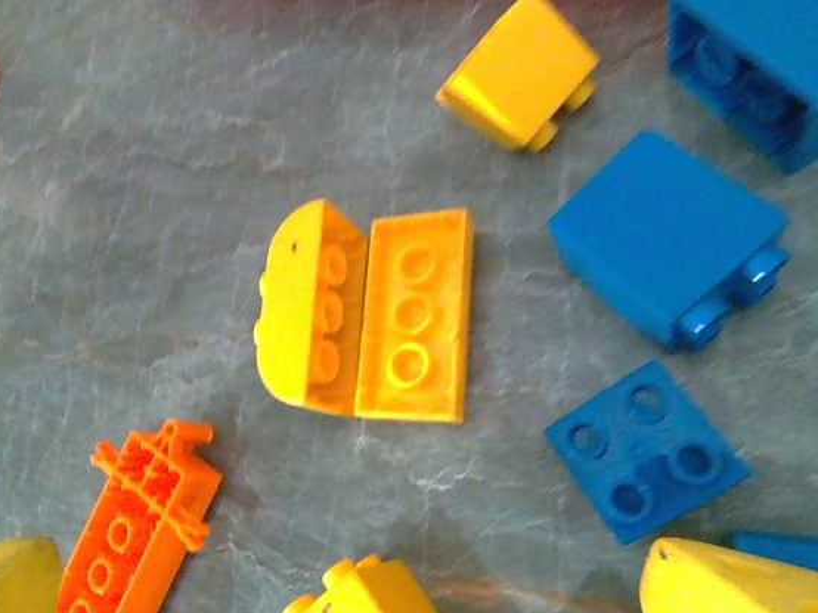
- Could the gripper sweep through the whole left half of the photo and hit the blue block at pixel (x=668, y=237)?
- No
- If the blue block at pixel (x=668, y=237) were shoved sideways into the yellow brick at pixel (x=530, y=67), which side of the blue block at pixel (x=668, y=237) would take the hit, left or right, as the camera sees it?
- Left
